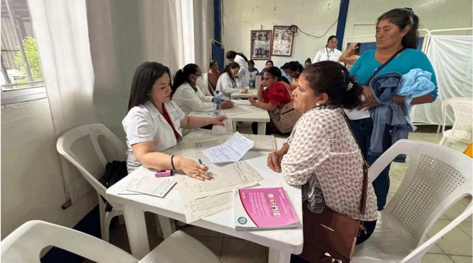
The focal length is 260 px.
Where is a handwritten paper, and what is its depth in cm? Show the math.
Pixel: (229, 149)
Edges: (207, 158), (253, 141)
Apparent span = sqrt((253 - 207)^2 + (158 - 141)^2) = 49 px
Real span ≈ 25.8 cm
Depth = focal length * real span / apparent span = 260 * 25.8 / 49 = 136.9 cm
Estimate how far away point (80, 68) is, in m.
1.397
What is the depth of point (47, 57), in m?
1.206
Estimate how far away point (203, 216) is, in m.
0.913
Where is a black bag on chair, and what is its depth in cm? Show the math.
Pixel: (113, 177)
Edges: (105, 210), (118, 161)
Apparent span = sqrt((118 - 105)^2 + (210 - 161)^2) = 51 px
Real span ≈ 29.3 cm
Depth = focal length * real span / apparent span = 260 * 29.3 / 51 = 149.4 cm
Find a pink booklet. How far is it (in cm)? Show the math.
Pixel: (263, 208)
Edges: (233, 205), (295, 213)
Apparent span = sqrt((295 - 233)^2 + (213 - 205)^2) = 63 px
Real span ≈ 22.7 cm
Depth = focal length * real span / apparent span = 260 * 22.7 / 63 = 93.7 cm
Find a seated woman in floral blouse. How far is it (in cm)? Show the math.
Pixel: (326, 146)
Edges: (314, 64), (356, 242)
Apparent span = sqrt((356 - 314)^2 + (242 - 64)^2) = 183 px
Real span ≈ 76.4 cm
Depth = focal length * real span / apparent span = 260 * 76.4 / 183 = 108.5 cm
